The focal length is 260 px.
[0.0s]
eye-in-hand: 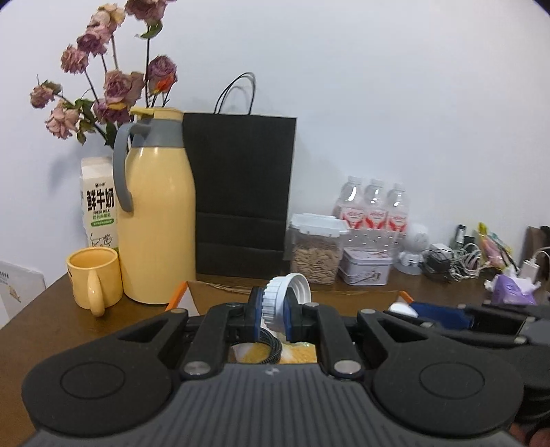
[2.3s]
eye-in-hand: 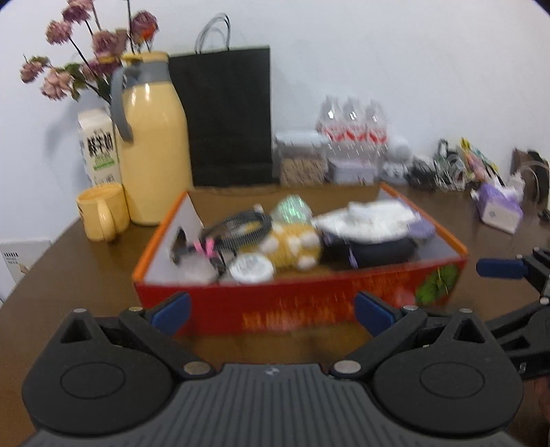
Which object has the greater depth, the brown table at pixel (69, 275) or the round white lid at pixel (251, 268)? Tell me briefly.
The brown table lies farther out.
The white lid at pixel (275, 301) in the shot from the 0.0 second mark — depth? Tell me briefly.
I'd say 134 millimeters.
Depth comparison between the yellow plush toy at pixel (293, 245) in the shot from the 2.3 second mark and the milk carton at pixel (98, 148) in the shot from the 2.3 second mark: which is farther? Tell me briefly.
That's the milk carton.
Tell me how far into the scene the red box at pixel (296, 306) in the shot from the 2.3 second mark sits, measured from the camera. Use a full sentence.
The red box at pixel (296, 306) in the shot from the 2.3 second mark sits about 209 millimeters away.
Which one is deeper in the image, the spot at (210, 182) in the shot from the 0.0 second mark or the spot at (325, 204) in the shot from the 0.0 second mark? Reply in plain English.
Probably the spot at (325, 204) in the shot from the 0.0 second mark.
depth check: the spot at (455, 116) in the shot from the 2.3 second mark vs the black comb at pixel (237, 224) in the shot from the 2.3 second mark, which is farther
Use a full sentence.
The spot at (455, 116) in the shot from the 2.3 second mark is further away.
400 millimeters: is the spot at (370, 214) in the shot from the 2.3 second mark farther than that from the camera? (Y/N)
N
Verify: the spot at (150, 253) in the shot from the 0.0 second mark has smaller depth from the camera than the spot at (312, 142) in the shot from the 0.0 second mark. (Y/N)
Y
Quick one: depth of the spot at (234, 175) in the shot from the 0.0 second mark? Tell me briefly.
I'd say 485 millimeters.
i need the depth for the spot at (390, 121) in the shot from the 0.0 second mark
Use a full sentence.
The spot at (390, 121) in the shot from the 0.0 second mark sits about 571 millimeters away.
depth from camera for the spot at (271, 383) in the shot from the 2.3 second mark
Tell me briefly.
It's roughly 53 millimeters from the lens.
